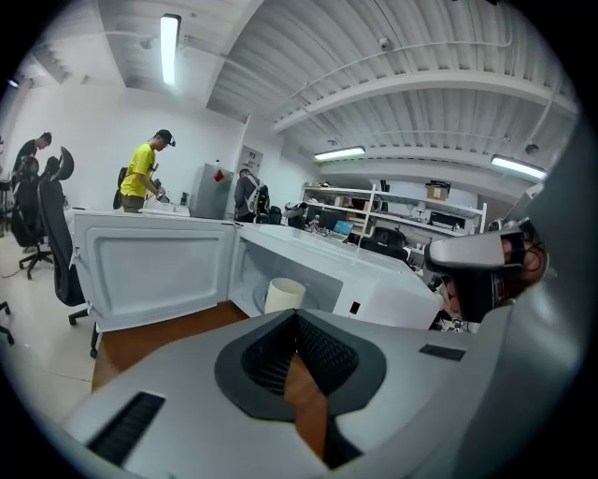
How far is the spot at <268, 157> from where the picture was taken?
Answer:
2.796m
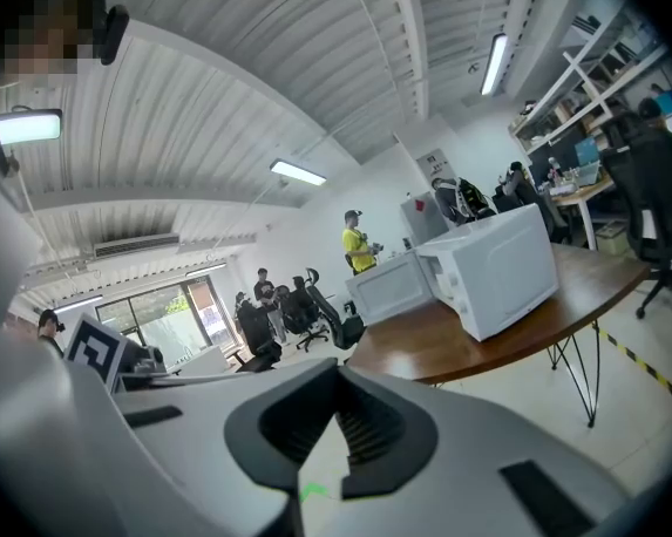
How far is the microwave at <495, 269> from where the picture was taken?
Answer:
0.309m
